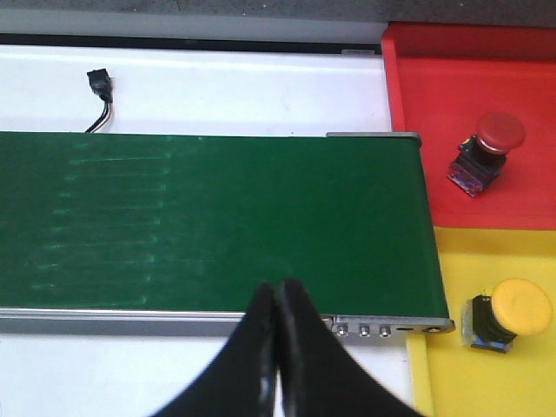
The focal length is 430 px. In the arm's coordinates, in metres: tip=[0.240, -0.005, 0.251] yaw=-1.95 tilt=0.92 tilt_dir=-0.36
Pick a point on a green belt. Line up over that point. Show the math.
Green belt: pixel (209, 221)
Where the gripper would land: (293, 414)
Offset right in the picture ≈ -0.057 m
Offset up in the picture ≈ 0.122 m
Picture right, in the arm's axes = (cos(yaw), sin(yaw)) = (cos(-1.95), sin(-1.95)) = (-0.370, -0.929)
Picture up, in the arm's axes = (-sin(yaw), cos(yaw)) = (0.929, -0.370)
Move = offset right · picture right + offset up · picture up = -0.057 · (-0.370, -0.929) + 0.122 · (0.929, -0.370) = (0.134, 0.008) m
Goal = tip + move = (0.240, -0.005) + (0.134, 0.008) = (0.374, 0.003) m
Length of the move = √(0.134² + 0.008²) = 0.134 m
Lined up before the move (within 0.02 m)? 0.134 ≥ 0.02, so no
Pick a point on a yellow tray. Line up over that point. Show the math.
Yellow tray: pixel (452, 374)
Where the gripper would land: (293, 414)
Offset right in the picture ≈ 0.122 m
Offset up in the picture ≈ 0.026 m
Picture right, in the arm's axes = (cos(yaw), sin(yaw)) = (cos(-1.95), sin(-1.95)) = (-0.370, -0.929)
Picture up, in the arm's axes = (-sin(yaw), cos(yaw)) = (0.929, -0.370)
Move = offset right · picture right + offset up · picture up = 0.122 · (-0.370, -0.929) + 0.026 · (0.929, -0.370) = (-0.021, -0.123) m
Goal = tip + move = (0.240, -0.005) + (-0.021, -0.123) = (0.219, -0.128) m
Length of the move = √((-0.021)² + (-0.123)²) = 0.125 m
Lined up before the move (within 0.02 m)? 0.125 ≥ 0.02, so no
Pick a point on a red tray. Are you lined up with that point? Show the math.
Red tray: pixel (417, 104)
Where the gripper would land: (293, 414)
Offset right in the picture ≈ 0.144 m
Offset up in the picture ≈ 0.296 m
Picture right, in the arm's axes = (cos(yaw), sin(yaw)) = (cos(-1.95), sin(-1.95)) = (-0.370, -0.929)
Picture up, in the arm's axes = (-sin(yaw), cos(yaw)) = (0.929, -0.370)
Move = offset right · picture right + offset up · picture up = 0.144 · (-0.370, -0.929) + 0.296 · (0.929, -0.370) = (0.222, -0.243) m
Goal = tip + move = (0.240, -0.005) + (0.222, -0.243) = (0.462, -0.248) m
Length of the move = √(0.222² + (-0.243)²) = 0.329 m
Lined up (within 0.02 m)? 0.329 ≥ 0.02, so no
